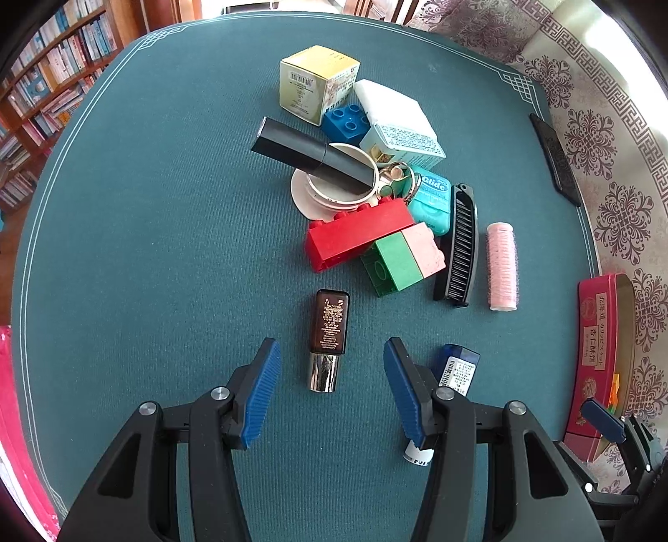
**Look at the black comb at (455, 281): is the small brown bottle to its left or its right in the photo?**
left

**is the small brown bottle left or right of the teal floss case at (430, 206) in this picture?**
left

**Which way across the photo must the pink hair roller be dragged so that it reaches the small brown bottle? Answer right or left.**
left

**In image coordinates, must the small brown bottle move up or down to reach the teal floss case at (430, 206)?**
up

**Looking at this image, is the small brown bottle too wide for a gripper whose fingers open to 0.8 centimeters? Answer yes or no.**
yes

